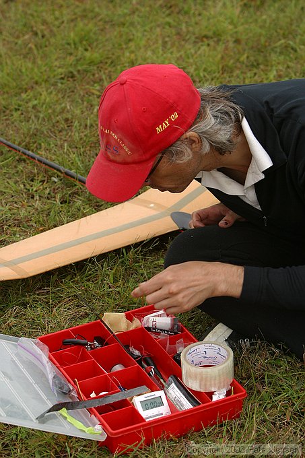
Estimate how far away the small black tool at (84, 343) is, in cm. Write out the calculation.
Edge pixels: (63, 344), (106, 343)
True size across the line of sight ≈ 16.7 cm
Size in the image = √((106 − 63)² + (344 − 343)²) = 43 px
Focal length ≈ 1220 px
Depth = focal length × true size / size in the image = 1220 × 16.7 / 43 = 473.8 cm
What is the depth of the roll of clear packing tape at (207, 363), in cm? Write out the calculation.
Edge pixels: (181, 367), (233, 367)
True size across the line of sight ≈ 18.8 cm
Size in the image = 233 − 181 = 52 px
Depth = focal length × true size / size in the image = 1220 × 18.8 / 52 = 441.1 cm
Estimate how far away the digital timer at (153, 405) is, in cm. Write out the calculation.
Edge pixels: (134, 407), (166, 397)
True size across the line of sight ≈ 11.6 cm
Size in the image = √((166 − 134)² + (407 − 397)²) = 34 px
Depth = focal length × true size / size in the image = 1220 × 11.6 / 34 = 416.2 cm
